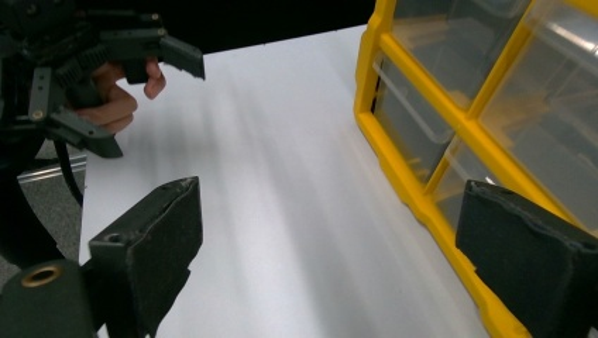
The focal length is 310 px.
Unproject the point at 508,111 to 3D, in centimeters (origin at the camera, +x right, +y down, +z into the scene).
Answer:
(12.5, -3.4, 18.2)

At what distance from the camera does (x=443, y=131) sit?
226 millimetres

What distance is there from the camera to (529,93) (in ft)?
0.548

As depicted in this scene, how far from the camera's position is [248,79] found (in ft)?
1.408

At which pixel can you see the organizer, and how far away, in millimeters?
(423, 175), 282 millimeters

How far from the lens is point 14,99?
7.72 inches

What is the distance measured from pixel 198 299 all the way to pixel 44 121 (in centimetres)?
16.8

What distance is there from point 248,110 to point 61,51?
206 mm

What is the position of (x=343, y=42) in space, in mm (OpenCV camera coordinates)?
(71, -201, 488)

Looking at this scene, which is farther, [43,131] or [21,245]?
[21,245]

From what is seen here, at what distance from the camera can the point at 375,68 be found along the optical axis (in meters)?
0.292

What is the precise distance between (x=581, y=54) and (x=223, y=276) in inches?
10.60

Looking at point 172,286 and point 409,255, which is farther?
point 409,255

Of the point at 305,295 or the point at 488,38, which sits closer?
the point at 488,38

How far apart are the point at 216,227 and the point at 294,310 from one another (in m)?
0.105

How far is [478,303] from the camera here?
0.235m

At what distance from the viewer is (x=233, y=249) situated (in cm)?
27.8

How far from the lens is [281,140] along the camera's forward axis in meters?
0.360
